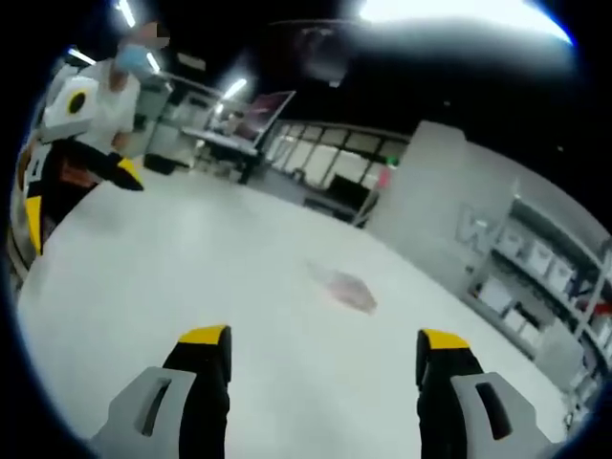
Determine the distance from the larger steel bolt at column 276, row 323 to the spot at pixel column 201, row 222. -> not in this picture
